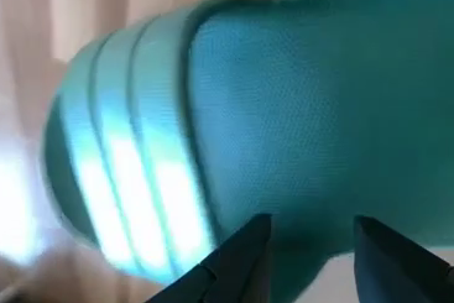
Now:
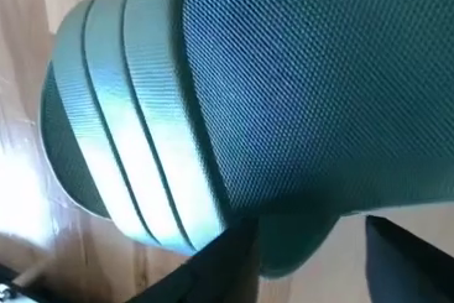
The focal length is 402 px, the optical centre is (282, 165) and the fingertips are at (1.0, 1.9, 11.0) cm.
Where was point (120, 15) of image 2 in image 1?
[130, 56]
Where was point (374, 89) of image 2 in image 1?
[369, 135]
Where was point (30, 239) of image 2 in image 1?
[10, 257]
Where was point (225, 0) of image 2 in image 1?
[232, 49]
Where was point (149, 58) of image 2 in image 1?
[153, 96]
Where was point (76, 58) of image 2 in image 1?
[81, 93]
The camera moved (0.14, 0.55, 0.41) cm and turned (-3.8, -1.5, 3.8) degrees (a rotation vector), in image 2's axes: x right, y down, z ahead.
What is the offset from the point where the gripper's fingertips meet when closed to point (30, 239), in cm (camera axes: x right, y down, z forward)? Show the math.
Match in image 1: (10, 257)
Lens distortion: small
With the camera's turn undone = (10, 257) rotated by (3.8, 1.5, -3.8) degrees = (34, 245)
Disparity in y = 245 - 239 = 6 px, too small to triangulate
Depth ≈ 28.9 cm
Right of the camera ≈ -18.4 cm
Down from the camera ≈ 5.3 cm
From the fingertips = (right, down, depth) - fingertips = (-18.4, 5.3, 28.9) - (1.0, 1.9, 11.0) = (-19.4, 3.4, 17.9) cm
Is that point where the fingertips would close? no
